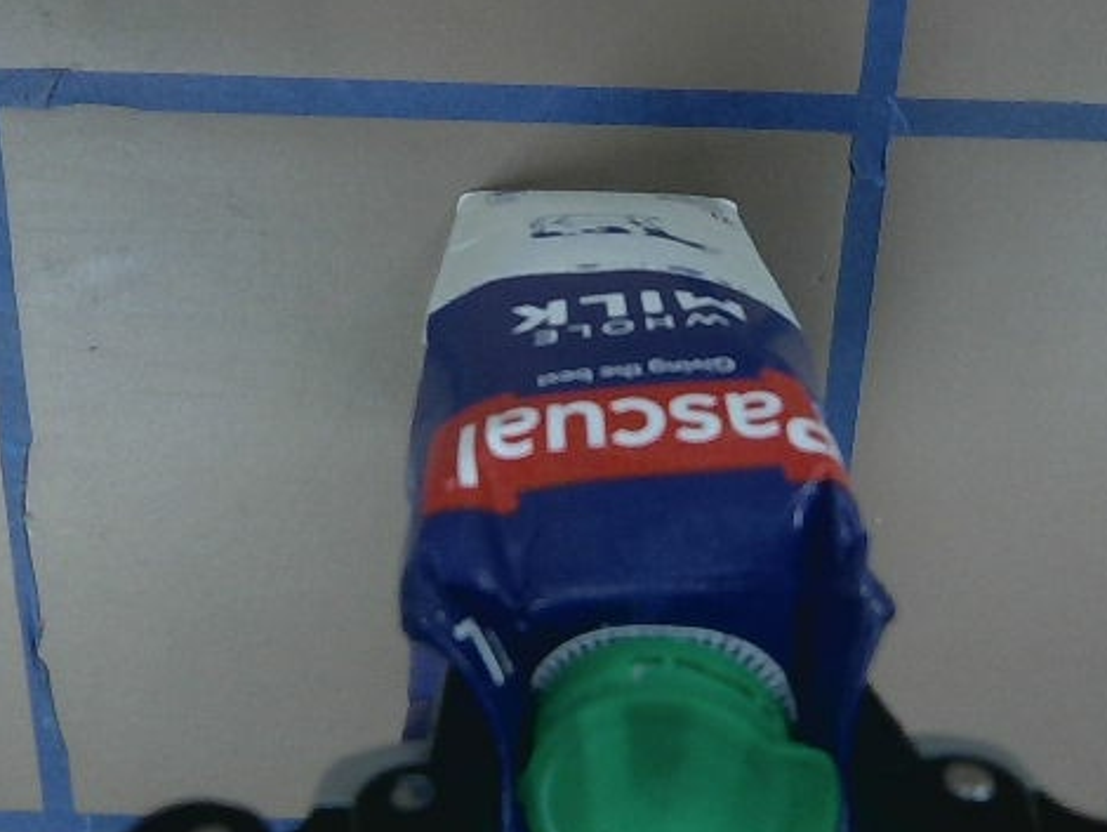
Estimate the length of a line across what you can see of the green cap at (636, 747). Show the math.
Physical span: about 3.0 cm
Edge pixels: (535, 747), (804, 747)
Span in the image = 804 - 535 = 269 px
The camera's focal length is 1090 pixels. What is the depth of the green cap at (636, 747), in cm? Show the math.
Distance = focal length * physical span / span in the image = 1090 * 3.0 / 269 = 12.2 cm
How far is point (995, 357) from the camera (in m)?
0.308
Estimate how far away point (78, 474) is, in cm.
31.9
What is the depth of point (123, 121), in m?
0.288
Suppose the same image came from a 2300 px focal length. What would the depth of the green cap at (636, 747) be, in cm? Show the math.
Distance = focal length * physical span / span in the image = 2300 * 3.0 / 269 = 25.7 cm
